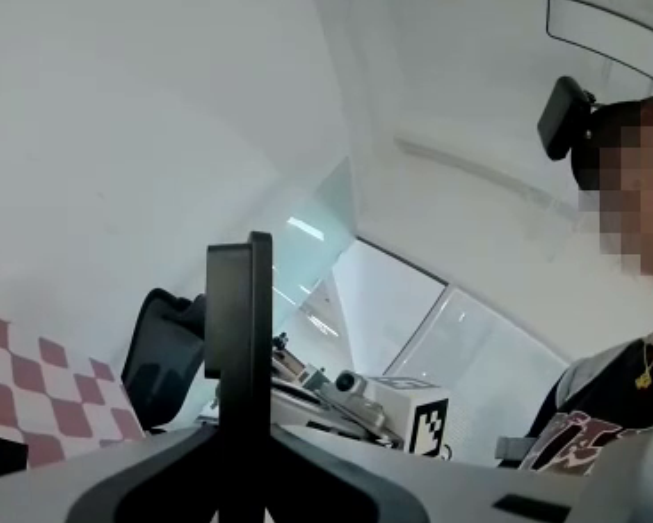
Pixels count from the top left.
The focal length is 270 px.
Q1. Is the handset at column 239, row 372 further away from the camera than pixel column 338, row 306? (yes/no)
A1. no

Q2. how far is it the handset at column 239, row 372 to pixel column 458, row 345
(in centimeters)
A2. ~204 cm

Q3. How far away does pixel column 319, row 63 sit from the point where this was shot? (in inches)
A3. ~53 in

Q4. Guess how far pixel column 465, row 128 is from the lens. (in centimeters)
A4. ~219 cm

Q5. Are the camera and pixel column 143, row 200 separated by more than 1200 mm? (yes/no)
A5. no

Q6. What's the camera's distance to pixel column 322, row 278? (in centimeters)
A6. ~230 cm

